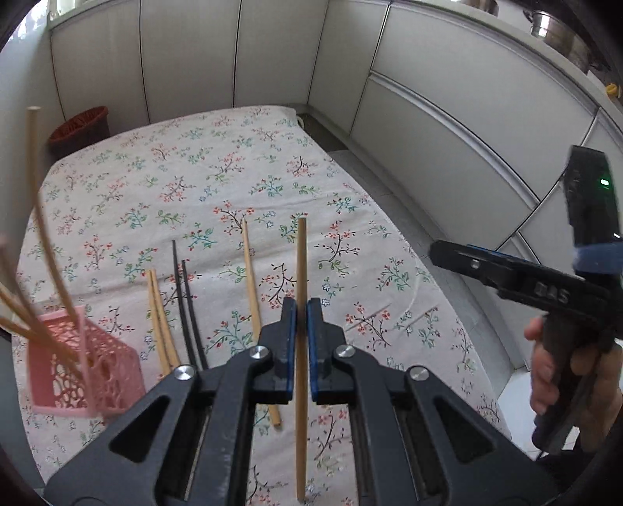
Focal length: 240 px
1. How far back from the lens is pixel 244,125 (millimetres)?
around 435 mm
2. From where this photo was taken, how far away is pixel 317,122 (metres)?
around 1.157 m
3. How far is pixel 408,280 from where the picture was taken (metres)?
around 0.278 m
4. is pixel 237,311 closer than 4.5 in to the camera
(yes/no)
no
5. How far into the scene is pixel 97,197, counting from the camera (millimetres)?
around 276 mm
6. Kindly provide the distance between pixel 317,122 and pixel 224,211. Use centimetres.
around 106.6 cm
